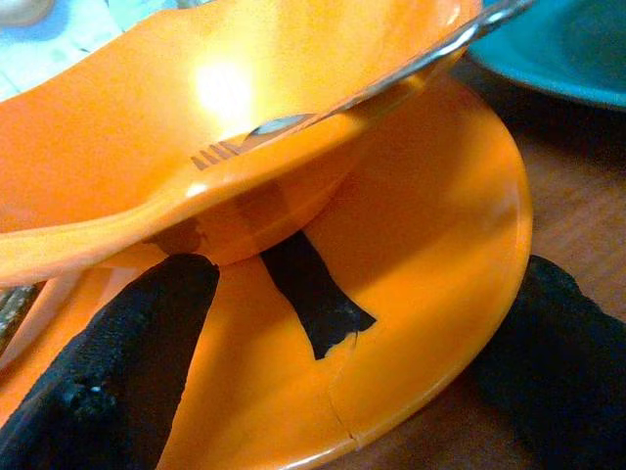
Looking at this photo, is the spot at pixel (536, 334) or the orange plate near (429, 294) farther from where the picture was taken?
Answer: The orange plate near (429, 294).
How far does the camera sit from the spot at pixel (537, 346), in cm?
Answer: Approx. 7.2 cm.
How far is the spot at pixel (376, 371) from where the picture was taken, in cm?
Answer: Approx. 8.6 cm.
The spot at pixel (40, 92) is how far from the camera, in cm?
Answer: Approx. 17.6 cm.
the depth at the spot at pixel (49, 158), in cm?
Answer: Approx. 16.6 cm.
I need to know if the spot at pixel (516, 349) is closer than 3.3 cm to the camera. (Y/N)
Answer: N.
